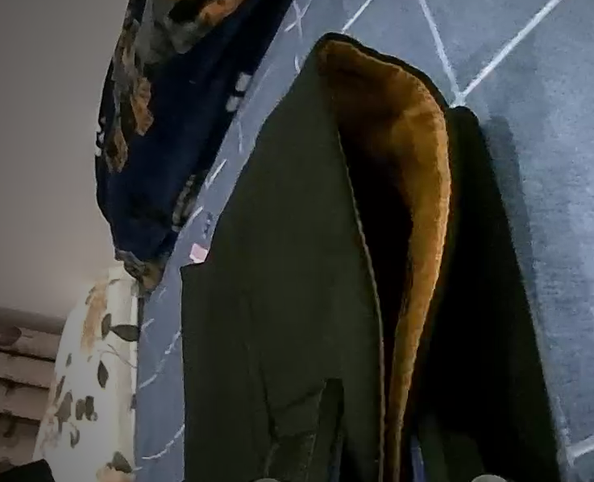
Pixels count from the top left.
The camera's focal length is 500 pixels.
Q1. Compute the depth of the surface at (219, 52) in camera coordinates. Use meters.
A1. 0.396m

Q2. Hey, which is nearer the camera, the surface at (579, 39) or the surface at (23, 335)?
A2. The surface at (579, 39)

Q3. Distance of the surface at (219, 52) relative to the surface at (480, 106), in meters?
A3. 0.303m

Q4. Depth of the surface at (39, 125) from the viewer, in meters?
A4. 0.686m

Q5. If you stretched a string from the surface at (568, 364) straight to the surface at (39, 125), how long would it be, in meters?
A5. 0.782m

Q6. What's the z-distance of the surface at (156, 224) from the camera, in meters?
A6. 0.572m

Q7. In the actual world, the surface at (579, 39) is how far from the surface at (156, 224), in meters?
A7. 0.521m

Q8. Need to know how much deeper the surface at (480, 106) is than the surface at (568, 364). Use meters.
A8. 0.048m

